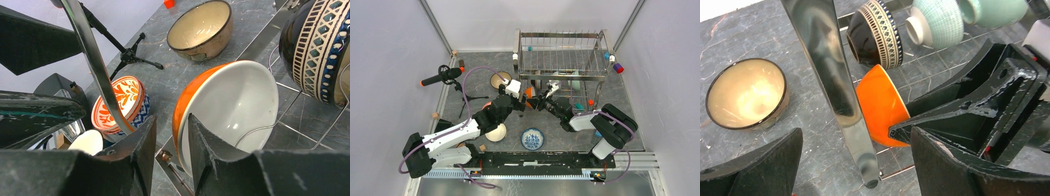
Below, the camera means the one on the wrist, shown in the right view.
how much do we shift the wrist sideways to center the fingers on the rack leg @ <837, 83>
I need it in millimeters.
Left by 11 millimeters.

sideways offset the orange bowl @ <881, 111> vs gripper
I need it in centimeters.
Right by 2.8 centimeters.

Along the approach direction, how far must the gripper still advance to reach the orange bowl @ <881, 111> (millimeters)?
About 57 millimeters.

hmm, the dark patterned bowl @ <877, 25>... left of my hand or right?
Right.

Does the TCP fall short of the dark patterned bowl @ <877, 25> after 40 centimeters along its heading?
No.

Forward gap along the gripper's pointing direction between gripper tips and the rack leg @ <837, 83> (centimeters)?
About 0.7 centimeters.

